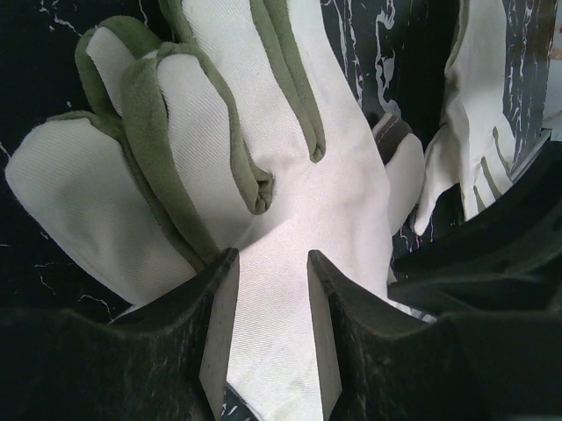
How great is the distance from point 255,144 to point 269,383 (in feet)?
0.410

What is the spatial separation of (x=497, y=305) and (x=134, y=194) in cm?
19.1

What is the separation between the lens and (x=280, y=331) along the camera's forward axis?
18.2 cm

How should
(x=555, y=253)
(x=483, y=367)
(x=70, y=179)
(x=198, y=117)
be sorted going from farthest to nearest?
(x=555, y=253) → (x=198, y=117) → (x=70, y=179) → (x=483, y=367)

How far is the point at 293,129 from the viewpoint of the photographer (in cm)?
14.8

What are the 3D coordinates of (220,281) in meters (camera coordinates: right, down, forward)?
(-0.016, 0.020, 0.104)

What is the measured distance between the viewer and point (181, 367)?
2.37 inches

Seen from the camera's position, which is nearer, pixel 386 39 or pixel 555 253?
pixel 555 253

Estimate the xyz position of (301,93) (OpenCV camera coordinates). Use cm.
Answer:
(1.2, -5.2, 14.9)

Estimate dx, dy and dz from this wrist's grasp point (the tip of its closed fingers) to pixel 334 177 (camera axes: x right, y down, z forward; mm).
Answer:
(33, -38, 36)

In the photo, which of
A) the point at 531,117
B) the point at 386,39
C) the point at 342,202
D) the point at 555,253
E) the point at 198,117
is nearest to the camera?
the point at 198,117

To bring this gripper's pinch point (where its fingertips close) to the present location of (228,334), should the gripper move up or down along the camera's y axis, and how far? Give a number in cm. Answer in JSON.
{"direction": "down", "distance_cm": 2.3}

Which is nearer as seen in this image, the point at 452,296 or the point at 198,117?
the point at 198,117

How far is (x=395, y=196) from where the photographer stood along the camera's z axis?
0.210m

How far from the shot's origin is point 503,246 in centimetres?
16.9

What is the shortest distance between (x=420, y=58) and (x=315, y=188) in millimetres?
141

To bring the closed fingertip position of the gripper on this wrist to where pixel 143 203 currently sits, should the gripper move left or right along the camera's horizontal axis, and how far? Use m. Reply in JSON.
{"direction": "left", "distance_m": 0.040}

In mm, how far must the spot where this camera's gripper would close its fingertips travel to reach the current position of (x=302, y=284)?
50

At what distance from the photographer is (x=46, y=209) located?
88mm

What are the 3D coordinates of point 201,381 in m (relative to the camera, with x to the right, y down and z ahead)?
(-0.016, 0.036, 0.074)

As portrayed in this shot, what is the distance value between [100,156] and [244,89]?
5.8 centimetres

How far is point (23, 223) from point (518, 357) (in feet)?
0.418

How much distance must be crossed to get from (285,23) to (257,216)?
0.082m

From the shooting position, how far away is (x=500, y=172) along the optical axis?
14.63 inches

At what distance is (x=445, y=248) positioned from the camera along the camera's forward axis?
20.7 centimetres

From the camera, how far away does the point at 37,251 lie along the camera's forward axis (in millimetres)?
112
